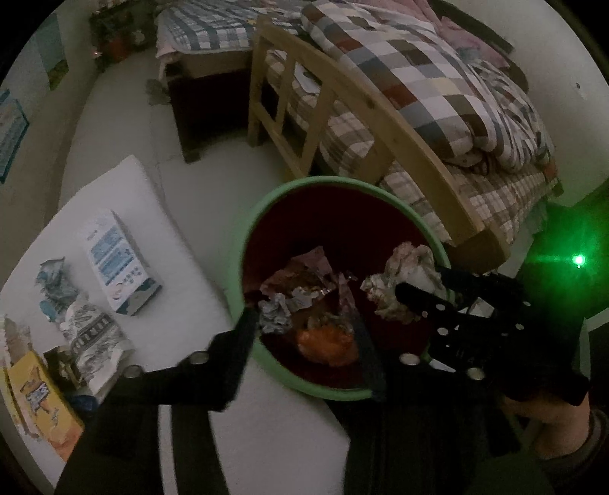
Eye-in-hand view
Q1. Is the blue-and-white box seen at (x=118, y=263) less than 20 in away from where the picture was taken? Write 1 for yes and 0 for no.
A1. 1

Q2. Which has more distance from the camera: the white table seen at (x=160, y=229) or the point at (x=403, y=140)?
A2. The point at (x=403, y=140).

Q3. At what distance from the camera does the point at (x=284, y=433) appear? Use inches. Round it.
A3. 7 in.

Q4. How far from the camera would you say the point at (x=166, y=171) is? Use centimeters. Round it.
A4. 75 cm.

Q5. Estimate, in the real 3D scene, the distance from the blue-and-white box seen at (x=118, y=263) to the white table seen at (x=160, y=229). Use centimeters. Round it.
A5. 7 cm.

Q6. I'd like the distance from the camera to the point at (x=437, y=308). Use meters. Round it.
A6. 0.14 m.

